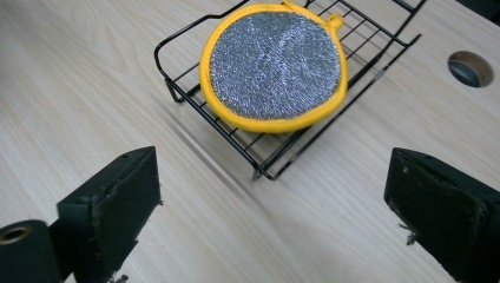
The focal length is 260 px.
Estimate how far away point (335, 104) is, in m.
0.19
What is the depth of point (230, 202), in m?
0.22
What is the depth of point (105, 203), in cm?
6.2
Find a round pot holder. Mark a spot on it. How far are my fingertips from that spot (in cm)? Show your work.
Where the fingertips would meet: at (269, 161), depth ≈ 11.2 cm
Round pot holder: at (272, 65), depth ≈ 20.2 cm
Forward = object depth - fingertip depth = 20.2 - 11.2 = 9.0 cm
Right of the fingertips ≈ 1.0 cm
Down from the fingertips ≈ -6.9 cm
Straight-line distance = sqrt(forward^2 + right^2 + down^2) = sqrt(9.0^2 + 1.0^2 + (-6.9)^2) = 11.4 cm
